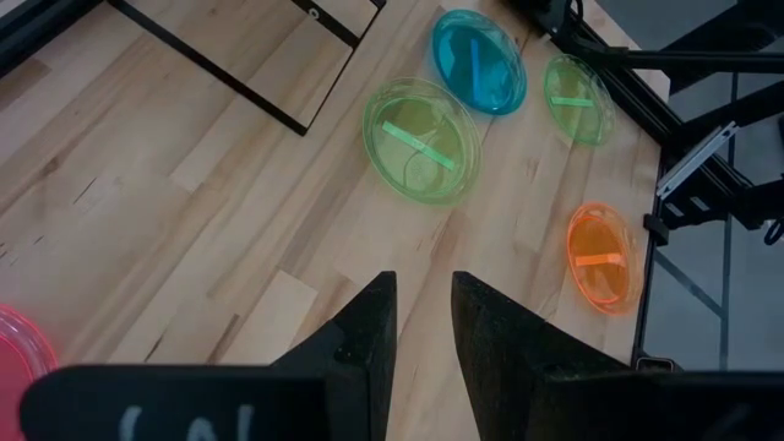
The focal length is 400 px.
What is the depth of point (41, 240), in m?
0.282
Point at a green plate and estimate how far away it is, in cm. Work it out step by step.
Location: (420, 135)
Edge pixels: (375, 94), (469, 188)
Span in the image = sqrt((469 - 375)^2 + (188 - 94)^2) = 133 px
Physical span: about 15.6 cm
Depth = focal length * physical span / span in the image = 400 * 15.6 / 133 = 46.9 cm
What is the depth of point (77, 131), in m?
0.309
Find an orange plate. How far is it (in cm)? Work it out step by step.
Location: (600, 239)
Edge pixels: (591, 202), (615, 314)
Span in the image = sqrt((615 - 591)^2 + (314 - 202)^2) = 115 px
Physical span: about 15.8 cm
Depth = focal length * physical span / span in the image = 400 * 15.8 / 115 = 55.0 cm
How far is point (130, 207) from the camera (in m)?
0.313
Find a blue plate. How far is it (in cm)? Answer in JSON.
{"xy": [474, 50], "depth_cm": 54.1}
